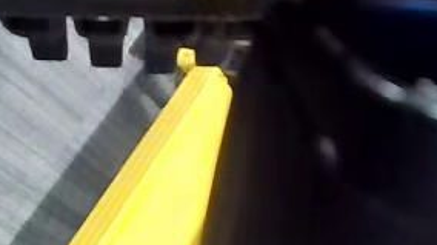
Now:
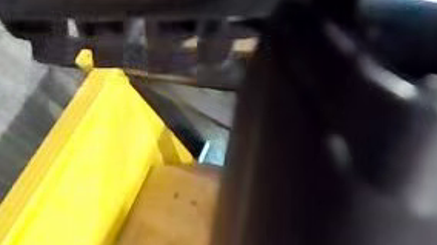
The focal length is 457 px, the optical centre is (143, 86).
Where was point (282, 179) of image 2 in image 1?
on the gripper
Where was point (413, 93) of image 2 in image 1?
on the gripper
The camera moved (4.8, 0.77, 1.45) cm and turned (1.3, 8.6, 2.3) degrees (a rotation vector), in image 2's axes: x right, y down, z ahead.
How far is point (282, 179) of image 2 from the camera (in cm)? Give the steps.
Match in image 1: it moves with the camera, so can't triangulate
Depth by eye ≈ 5.5 cm
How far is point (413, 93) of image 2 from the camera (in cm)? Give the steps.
Match in image 1: it moves with the camera, so can't triangulate
Depth by eye ≈ 4.4 cm
